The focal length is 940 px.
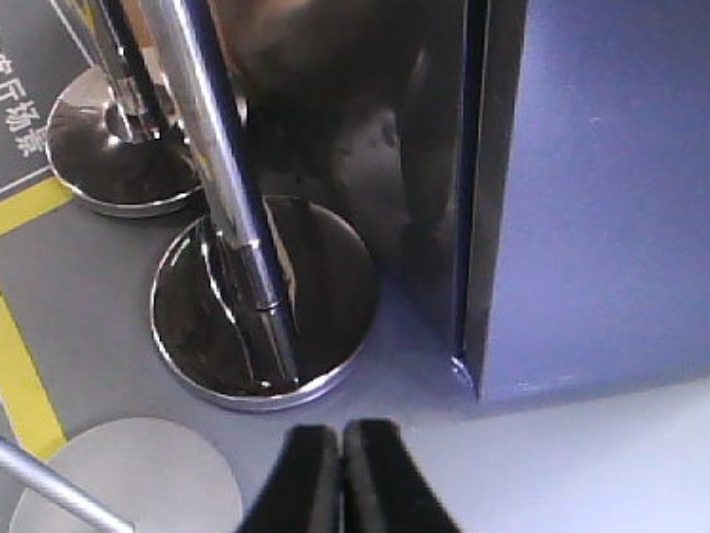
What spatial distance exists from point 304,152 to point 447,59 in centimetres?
61.2

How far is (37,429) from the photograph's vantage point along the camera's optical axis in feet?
3.886

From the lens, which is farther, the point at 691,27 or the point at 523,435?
the point at 523,435

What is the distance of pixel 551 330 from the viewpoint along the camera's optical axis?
0.996 m

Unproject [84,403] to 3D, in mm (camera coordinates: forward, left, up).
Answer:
(1199, 345, -174)

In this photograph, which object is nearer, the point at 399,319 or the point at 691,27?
the point at 691,27

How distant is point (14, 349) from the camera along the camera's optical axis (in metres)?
1.236

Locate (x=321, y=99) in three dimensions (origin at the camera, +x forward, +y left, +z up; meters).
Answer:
(1.050, 0.038, 0.189)

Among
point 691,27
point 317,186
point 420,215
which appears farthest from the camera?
point 317,186

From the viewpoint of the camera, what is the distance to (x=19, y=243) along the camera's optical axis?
1.308m

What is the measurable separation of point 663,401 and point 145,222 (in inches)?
28.29

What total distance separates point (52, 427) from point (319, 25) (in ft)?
2.044

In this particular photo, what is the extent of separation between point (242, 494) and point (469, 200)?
1.672 ft

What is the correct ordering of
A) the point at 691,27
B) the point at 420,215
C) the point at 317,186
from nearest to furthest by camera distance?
the point at 691,27 < the point at 420,215 < the point at 317,186

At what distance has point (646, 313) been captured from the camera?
0.989m

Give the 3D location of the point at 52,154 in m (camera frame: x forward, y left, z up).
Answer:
(1.324, 0.432, 0.159)

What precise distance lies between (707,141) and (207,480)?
680 millimetres

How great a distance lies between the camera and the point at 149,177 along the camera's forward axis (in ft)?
4.239

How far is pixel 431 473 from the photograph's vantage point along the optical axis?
112.5 cm

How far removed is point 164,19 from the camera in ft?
2.589

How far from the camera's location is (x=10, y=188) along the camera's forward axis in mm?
1351

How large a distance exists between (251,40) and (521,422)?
59.5cm
